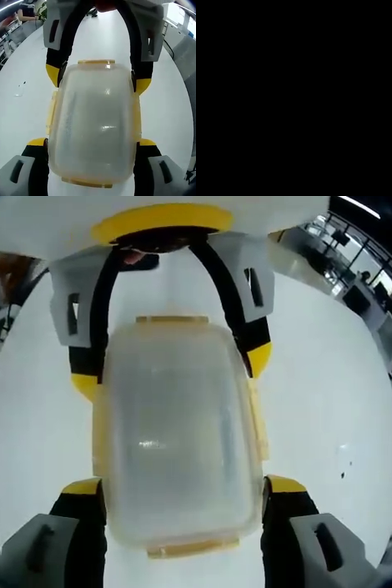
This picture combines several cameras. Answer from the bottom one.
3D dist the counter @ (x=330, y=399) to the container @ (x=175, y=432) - 0.268 m
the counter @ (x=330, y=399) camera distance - 0.244 m
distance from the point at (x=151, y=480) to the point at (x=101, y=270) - 0.159 m
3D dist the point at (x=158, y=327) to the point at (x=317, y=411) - 0.255 m
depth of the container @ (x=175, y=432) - 0.158 m
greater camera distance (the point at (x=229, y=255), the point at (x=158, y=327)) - The point at (x=158, y=327)
